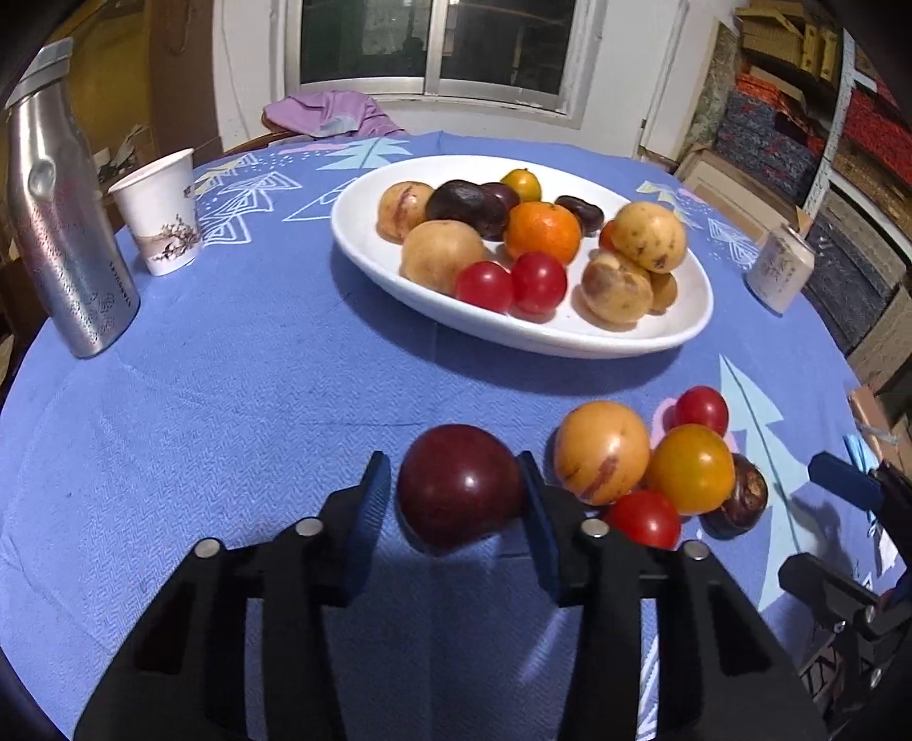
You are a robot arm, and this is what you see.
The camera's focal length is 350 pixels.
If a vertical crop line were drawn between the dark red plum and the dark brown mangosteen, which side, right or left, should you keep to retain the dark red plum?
left
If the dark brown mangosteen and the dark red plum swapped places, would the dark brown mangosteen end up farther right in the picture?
no
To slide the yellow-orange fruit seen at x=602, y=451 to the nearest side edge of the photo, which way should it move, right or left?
right
